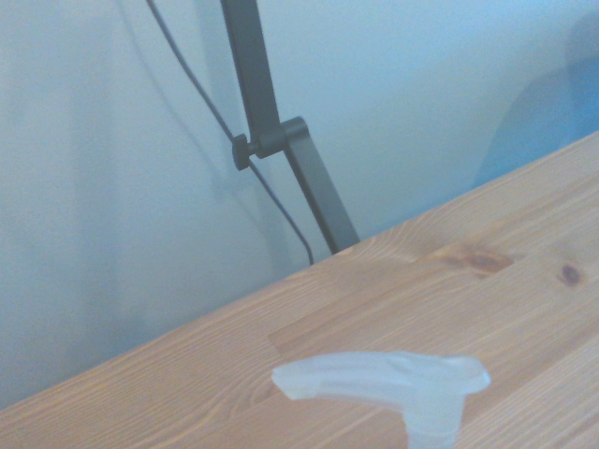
Q: Compared with the surface at (495, 171), is the surface at (266, 320) farther from the camera? (yes/no)
A: no
Q: Who's closer to the camera, the surface at (92, 395) or the surface at (415, 291)? Answer in a sentence.
A: Pretty sure it's the surface at (92, 395).
Q: What's the camera depth reading for the surface at (347, 135), in centimeters? Answer in a sentence.
A: The depth is 81.6 cm.
